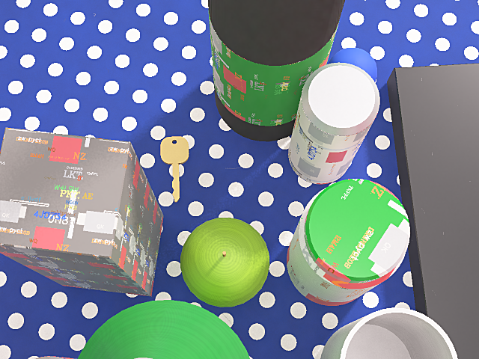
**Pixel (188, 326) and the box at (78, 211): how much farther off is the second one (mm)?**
~73 millimeters

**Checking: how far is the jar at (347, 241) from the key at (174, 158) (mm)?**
~207 millimeters

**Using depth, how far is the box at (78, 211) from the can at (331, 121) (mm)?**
~179 millimeters

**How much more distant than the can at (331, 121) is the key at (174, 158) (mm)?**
~129 millimeters

